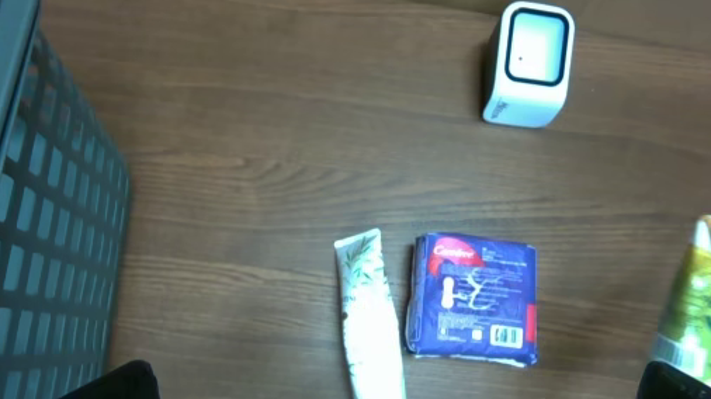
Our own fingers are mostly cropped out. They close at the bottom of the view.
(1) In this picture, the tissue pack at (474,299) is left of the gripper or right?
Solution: right
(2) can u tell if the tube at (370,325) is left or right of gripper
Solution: left
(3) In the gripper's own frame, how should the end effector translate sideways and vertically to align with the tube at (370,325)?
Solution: 2.0 centimetres left, then 21.1 centimetres down
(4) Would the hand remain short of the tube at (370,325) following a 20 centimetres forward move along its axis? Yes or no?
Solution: yes
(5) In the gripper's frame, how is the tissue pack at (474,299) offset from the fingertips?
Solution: 8.3 centimetres right, then 19.6 centimetres down, then 30.9 centimetres forward
